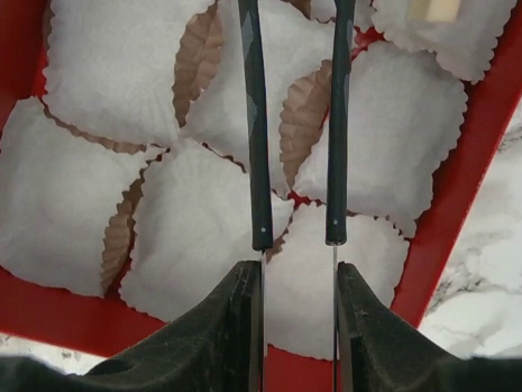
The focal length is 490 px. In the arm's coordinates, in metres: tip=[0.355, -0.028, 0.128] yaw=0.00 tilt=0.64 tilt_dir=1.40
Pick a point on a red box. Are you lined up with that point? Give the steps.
Red box: pixel (7, 62)
Going straight down, the gripper lands at: (282, 201)
Error right in the image ≈ -0.108 m
Error up in the image ≈ 0.066 m
Image right, in the arm's axes = (cos(yaw), sin(yaw)) = (cos(0.00), sin(0.00)) = (1.000, 0.000)
Image up, in the arm's axes = (-sin(yaw), cos(yaw)) = (0.000, 1.000)
Move = error right × image right + error up × image up = -0.108 × (1.000, 0.000) + 0.066 × (0.000, 1.000) = (-0.108, 0.066) m
Goal = tip + move = (0.355, -0.028) + (-0.108, 0.066) = (0.247, 0.038) m
Length of the move = √((-0.108)² + 0.066²) = 0.127 m
Lined up (within 0.02 m)? 0.127 ≥ 0.02, so no
